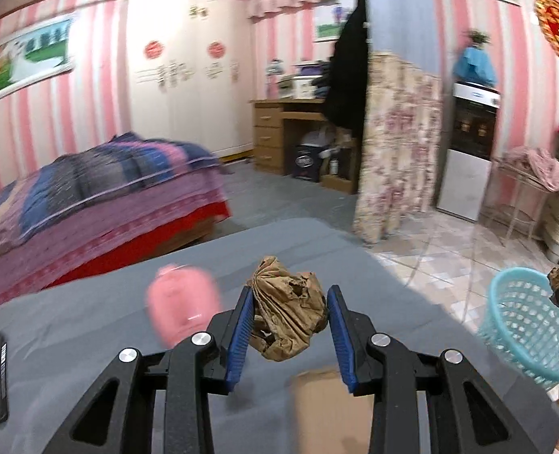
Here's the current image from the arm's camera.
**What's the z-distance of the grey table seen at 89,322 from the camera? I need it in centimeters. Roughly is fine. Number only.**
23

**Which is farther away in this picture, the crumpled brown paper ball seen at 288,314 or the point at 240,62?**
point at 240,62

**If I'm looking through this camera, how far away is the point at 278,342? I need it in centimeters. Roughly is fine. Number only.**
10

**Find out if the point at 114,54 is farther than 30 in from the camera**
yes

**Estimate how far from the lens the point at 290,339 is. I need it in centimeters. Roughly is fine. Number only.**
10

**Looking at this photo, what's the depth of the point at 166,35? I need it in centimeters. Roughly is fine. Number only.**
174

